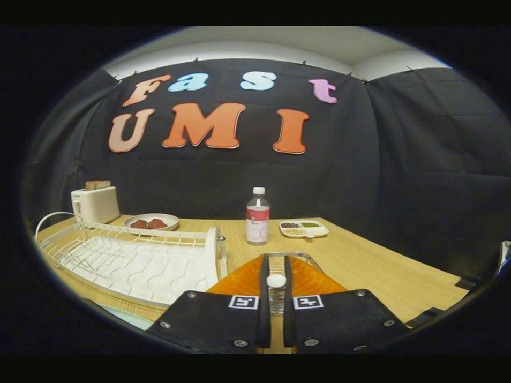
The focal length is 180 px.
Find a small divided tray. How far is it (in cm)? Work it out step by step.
Location: (304, 228)
Endpoints: (279, 229), (328, 229)
Apparent size = 328 − 279 = 49 px
Real size ≈ 16.7 cm
Distance = focal length × real size ÷ apparent size = 180 × 16.7 ÷ 49 = 61.3 cm
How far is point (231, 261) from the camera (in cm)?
34.9
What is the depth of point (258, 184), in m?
0.724
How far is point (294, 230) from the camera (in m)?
0.559
